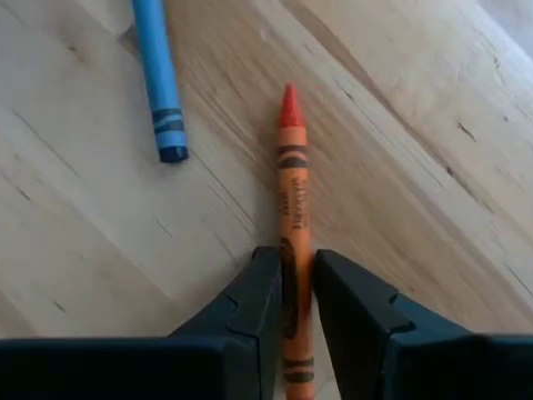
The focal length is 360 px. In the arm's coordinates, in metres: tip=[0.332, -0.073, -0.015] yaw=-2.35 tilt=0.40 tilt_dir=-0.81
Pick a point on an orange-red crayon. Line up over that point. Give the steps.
Orange-red crayon: at (297, 250)
Spot straight below the gripper: (302, 261)
Gap right in the picture ≈ -0.002 m
Gap up in the picture ≈ 0.004 m
Picture right, in the arm's axes = (cos(yaw), sin(yaw)) = (cos(-2.35), sin(-2.35)) = (-0.703, -0.711)
Picture up, in the arm's axes = (-sin(yaw), cos(yaw)) = (0.711, -0.703)
Move = gap right · picture right + gap up · picture up = -0.002 · (-0.703, -0.711) + 0.004 · (0.711, -0.703) = (0.004, -0.001) m
New position = tip + move = (0.332, -0.073) + (0.004, -0.001) = (0.336, -0.074) m
Distance to move = √(0.004² + (-0.001)²) = 0.004 m
Already lined up (within 0.02 m)? 0.004 < 0.02, so yes
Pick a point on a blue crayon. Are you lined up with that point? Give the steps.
Blue crayon: at (161, 76)
Spot straight below the gripper: (302, 261)
Gap right in the picture ≈ -0.041 m
Gap up in the picture ≈ 0.054 m
Picture right, in the arm's axes = (cos(yaw), sin(yaw)) = (cos(-2.35), sin(-2.35)) = (-0.703, -0.711)
Picture up, in the arm's axes = (-sin(yaw), cos(yaw)) = (0.711, -0.703)
Move = gap right · picture right + gap up · picture up = -0.041 · (-0.703, -0.711) + 0.054 · (0.711, -0.703) = (0.067, -0.009) m
New position = tip + move = (0.332, -0.073) + (0.067, -0.009) = (0.399, -0.082) m
Distance to move = √(0.067² + (-0.009)²) = 0.068 m
Lined up (within 0.02 m)? 0.068 ≥ 0.02, so no
